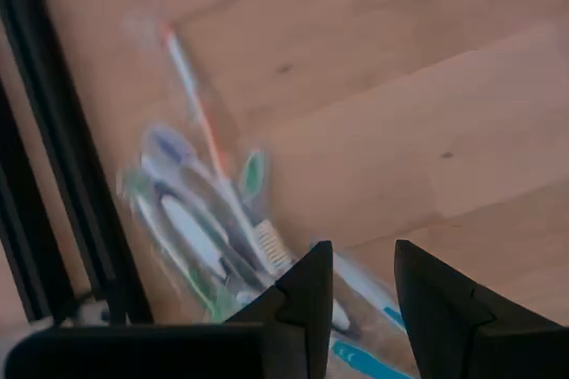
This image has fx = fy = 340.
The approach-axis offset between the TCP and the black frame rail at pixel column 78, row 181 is 12.3 centimetres.
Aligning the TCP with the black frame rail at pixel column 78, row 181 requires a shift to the left.
